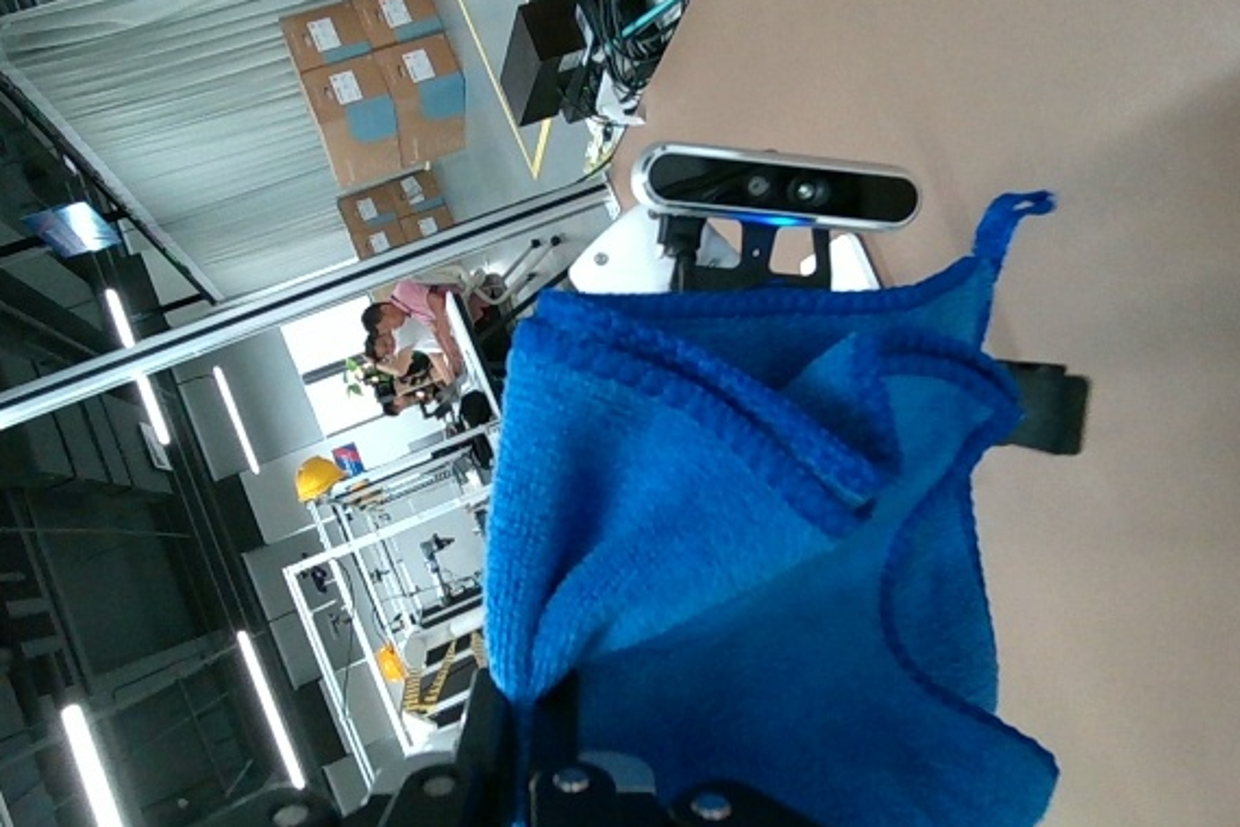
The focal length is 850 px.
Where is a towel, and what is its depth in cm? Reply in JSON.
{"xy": [734, 536], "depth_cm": 14.4}
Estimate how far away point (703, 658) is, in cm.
15.6
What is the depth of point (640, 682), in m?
0.153
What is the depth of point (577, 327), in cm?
14.1
